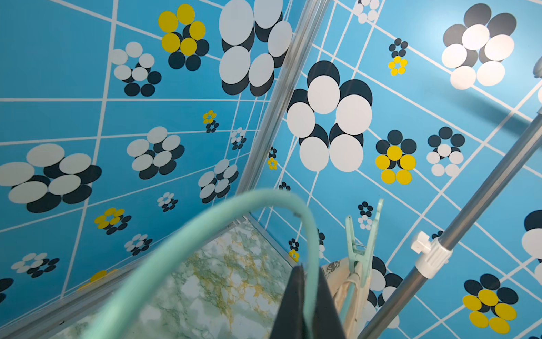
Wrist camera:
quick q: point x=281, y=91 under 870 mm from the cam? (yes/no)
Yes.
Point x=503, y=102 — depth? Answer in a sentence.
Seen from the camera, point x=503, y=102 lies at a depth of 36.0 cm.
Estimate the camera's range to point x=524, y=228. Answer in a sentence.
The distance between the lens and point x=524, y=228 is 38.0 cm.
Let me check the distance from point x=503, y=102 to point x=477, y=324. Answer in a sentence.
As the crow flies, point x=503, y=102 to point x=477, y=324 is 43.9 cm.
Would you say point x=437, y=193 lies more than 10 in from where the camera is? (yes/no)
Yes.
